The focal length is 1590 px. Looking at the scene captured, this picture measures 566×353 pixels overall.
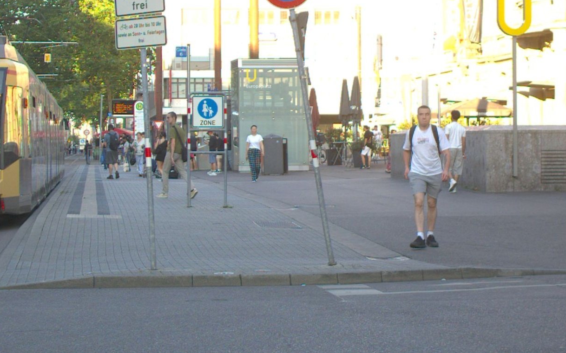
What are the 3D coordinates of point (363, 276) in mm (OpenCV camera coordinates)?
(835, 1031, 16559)

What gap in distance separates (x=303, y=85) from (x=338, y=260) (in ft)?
146

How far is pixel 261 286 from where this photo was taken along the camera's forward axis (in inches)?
639

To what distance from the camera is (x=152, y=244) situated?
2111 centimetres

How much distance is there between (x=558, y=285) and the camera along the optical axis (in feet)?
54.5

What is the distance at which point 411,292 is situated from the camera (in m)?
15.6

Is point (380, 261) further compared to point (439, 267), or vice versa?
point (380, 261)

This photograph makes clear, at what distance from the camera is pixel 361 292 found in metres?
15.7

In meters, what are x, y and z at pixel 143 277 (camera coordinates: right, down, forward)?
(-1.42, 1.02, 16.18)

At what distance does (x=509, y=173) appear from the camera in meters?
35.7

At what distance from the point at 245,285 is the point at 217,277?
293 millimetres

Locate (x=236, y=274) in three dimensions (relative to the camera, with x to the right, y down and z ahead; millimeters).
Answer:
(-485, 1022, 16626)

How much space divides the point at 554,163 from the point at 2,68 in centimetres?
1397

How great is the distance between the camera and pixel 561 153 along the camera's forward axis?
1409 inches

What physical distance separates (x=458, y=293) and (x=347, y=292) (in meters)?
1.09

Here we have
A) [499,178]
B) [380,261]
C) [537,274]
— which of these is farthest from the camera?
[499,178]

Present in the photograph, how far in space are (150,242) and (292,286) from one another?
214 inches

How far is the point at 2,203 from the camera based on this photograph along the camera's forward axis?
89.6 ft

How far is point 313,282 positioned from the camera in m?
16.4

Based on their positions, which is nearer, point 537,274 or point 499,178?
point 537,274

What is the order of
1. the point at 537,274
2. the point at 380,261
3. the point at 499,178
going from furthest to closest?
the point at 499,178
the point at 380,261
the point at 537,274

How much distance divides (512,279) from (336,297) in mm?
3044
